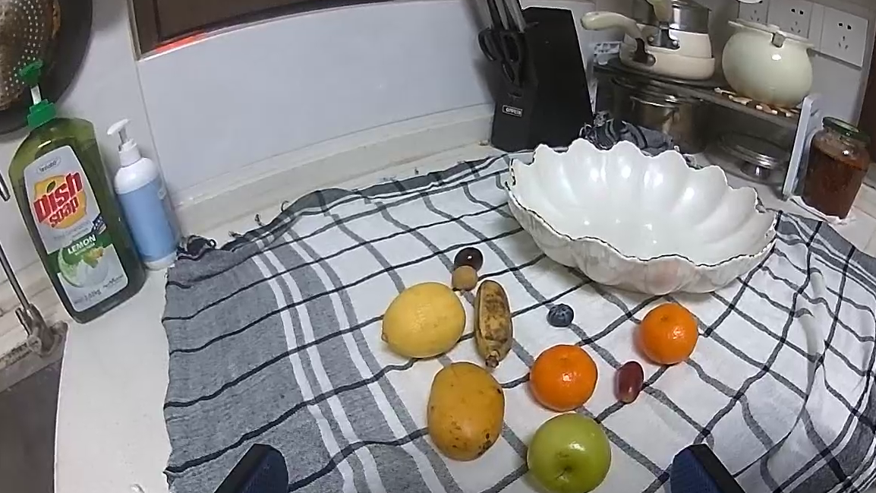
### If you stretched a string from the green apple near <570, 448> straight to the green soap bottle near <81, 263>, how long would it be? Answer in cm. Round it. Reply in plain English.
approx 51 cm

### will need to grip the green apple, how wide is it
Answer in cm. Round it. Reply in plain English.
About 5 cm.

### Which one is closer to the lens, the green apple or the green soap bottle, in this image? Reply in plain English.
The green apple is in front.

